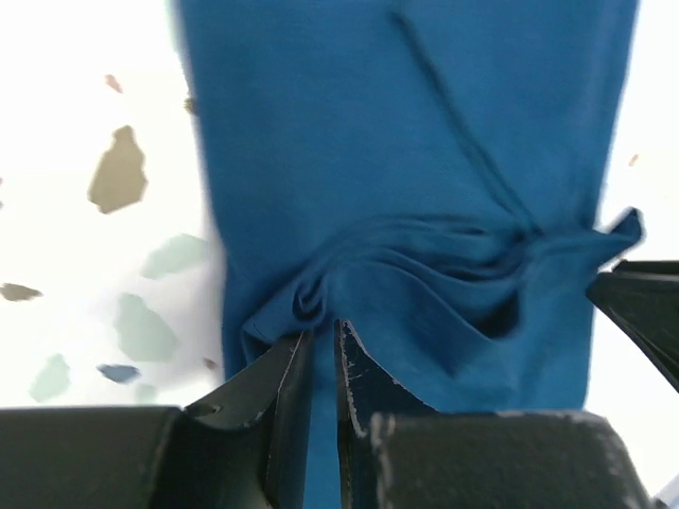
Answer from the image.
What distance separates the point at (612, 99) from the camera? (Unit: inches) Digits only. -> 8.4
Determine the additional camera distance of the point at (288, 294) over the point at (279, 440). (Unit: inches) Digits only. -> 2.9
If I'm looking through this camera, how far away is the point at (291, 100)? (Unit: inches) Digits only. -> 5.3
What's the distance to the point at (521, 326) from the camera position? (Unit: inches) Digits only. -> 8.5
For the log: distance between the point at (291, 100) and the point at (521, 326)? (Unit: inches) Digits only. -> 6.4
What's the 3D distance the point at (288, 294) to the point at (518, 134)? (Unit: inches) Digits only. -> 5.1
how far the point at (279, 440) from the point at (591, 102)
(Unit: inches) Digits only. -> 8.6
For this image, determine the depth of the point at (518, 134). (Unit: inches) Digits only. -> 7.4
